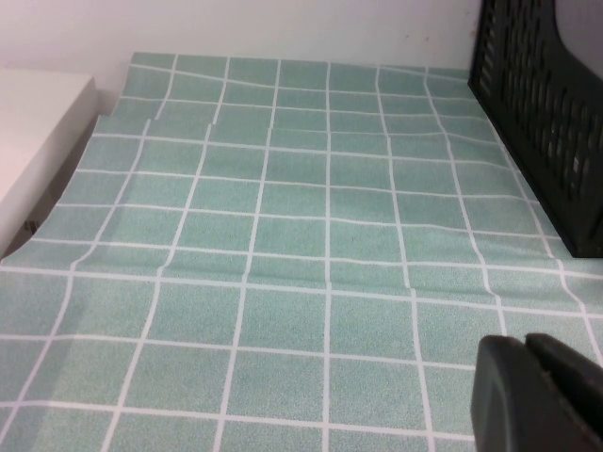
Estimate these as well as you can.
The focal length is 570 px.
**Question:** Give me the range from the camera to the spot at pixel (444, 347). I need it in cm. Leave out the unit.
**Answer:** 31.0

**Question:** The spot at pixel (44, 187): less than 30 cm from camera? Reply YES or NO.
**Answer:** NO

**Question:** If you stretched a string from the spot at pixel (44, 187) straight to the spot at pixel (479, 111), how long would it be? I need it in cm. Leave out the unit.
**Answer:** 38.0

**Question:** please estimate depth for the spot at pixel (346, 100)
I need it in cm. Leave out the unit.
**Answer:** 53.7

